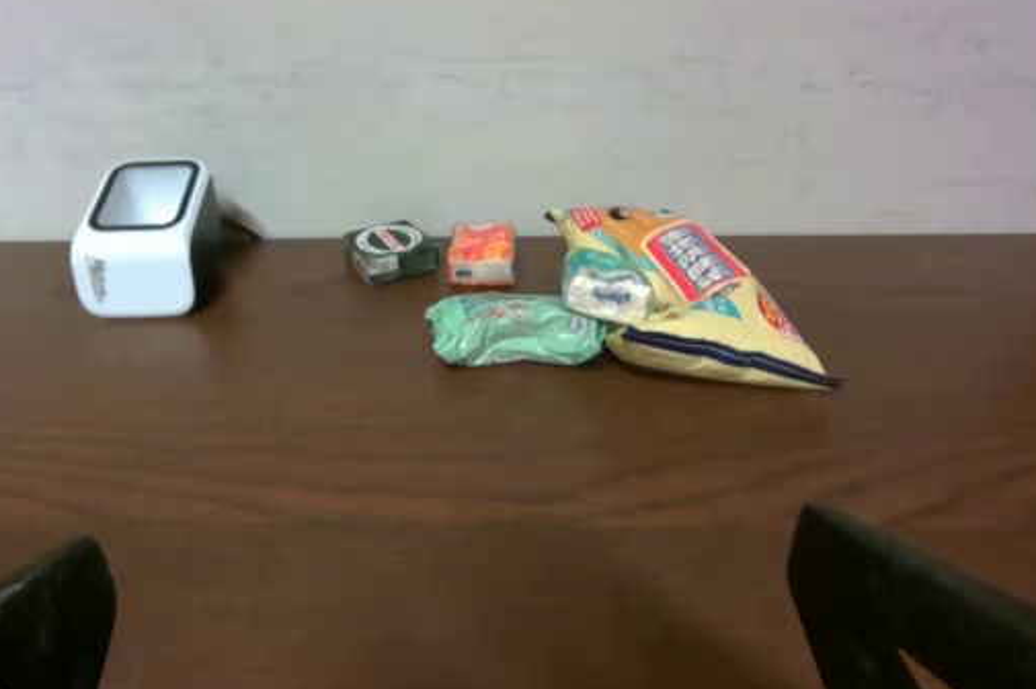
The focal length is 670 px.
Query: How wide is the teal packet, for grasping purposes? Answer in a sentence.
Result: From the image, the width of the teal packet is estimated at 41 millimeters.
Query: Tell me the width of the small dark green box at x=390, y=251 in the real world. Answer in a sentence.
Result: The small dark green box at x=390, y=251 measures 70 millimeters across.
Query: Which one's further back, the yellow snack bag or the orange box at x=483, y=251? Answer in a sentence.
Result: Between the orange box at x=483, y=251 and the yellow snack bag, the one that lies farther from the camera is the orange box.
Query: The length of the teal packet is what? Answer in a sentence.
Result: Along its longest axis, the teal packet measures 107 millimeters.
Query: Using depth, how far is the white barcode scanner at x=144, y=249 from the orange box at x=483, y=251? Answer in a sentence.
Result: The distance from the white barcode scanner at x=144, y=249 to the orange box at x=483, y=251 is 243 millimeters.
